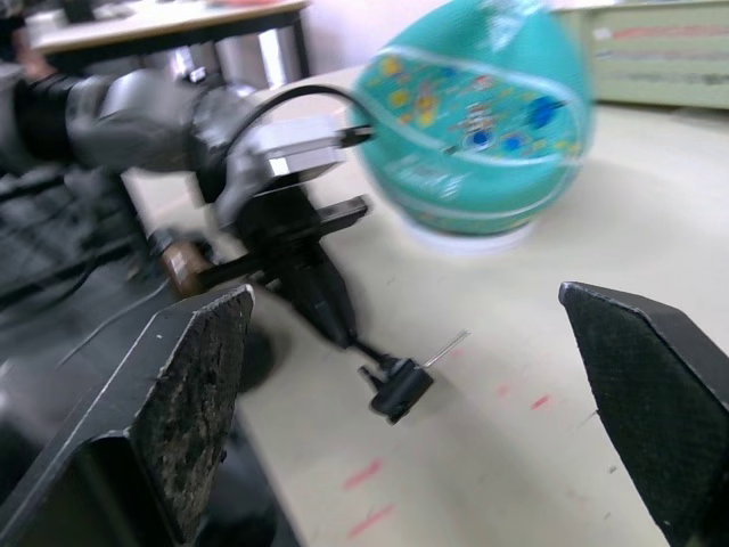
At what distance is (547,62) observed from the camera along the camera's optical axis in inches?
10.65

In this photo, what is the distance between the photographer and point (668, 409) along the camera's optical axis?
0.220 ft

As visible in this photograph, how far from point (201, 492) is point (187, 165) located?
0.294 m

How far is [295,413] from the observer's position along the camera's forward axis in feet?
0.803

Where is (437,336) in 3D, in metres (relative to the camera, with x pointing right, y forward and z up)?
(0.044, 0.277, -0.042)

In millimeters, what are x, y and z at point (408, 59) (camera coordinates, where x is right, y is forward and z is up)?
(30, 323, 152)

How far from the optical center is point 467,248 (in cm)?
34.4

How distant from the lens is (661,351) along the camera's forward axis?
0.225 ft

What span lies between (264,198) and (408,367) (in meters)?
0.131

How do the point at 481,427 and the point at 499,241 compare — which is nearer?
the point at 481,427

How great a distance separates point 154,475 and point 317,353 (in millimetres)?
216

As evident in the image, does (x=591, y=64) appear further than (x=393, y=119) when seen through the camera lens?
Yes

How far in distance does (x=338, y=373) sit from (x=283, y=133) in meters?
0.137

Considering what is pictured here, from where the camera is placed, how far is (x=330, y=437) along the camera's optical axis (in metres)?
0.232

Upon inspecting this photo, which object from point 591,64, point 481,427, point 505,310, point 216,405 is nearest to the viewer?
point 216,405

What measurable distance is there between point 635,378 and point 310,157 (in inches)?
7.64

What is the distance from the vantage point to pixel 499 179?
0.937 feet

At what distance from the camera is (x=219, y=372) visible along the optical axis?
0.269 ft

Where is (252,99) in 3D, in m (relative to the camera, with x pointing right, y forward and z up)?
(-0.080, 0.308, 0.118)

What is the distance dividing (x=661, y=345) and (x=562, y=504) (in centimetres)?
16.0

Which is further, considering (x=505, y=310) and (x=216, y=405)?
(x=505, y=310)

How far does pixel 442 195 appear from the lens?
302 mm

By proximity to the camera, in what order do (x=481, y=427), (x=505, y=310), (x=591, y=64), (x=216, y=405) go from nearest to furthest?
(x=216, y=405) → (x=481, y=427) → (x=505, y=310) → (x=591, y=64)
